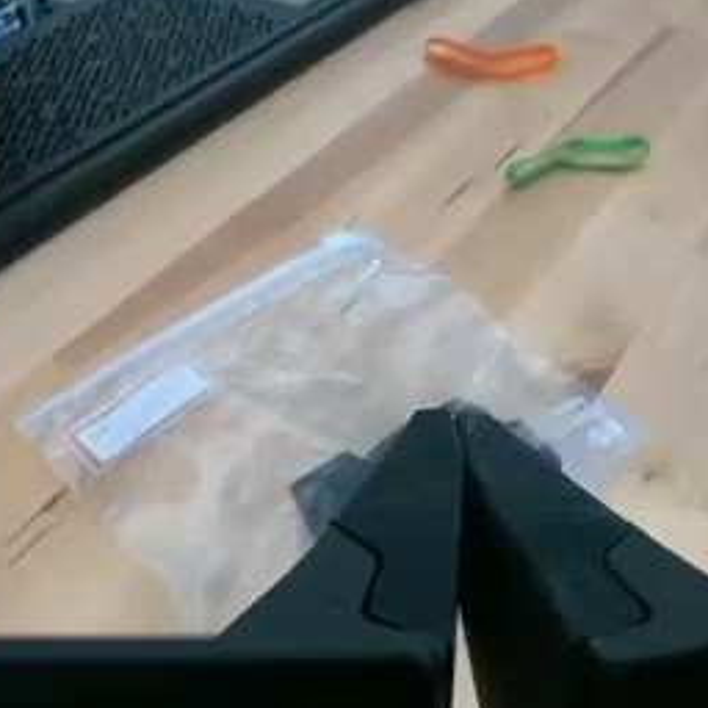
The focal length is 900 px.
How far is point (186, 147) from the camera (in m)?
0.442
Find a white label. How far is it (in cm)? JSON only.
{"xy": [106, 435], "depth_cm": 30.9}
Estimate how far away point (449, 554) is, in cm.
6.9
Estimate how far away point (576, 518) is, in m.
0.074
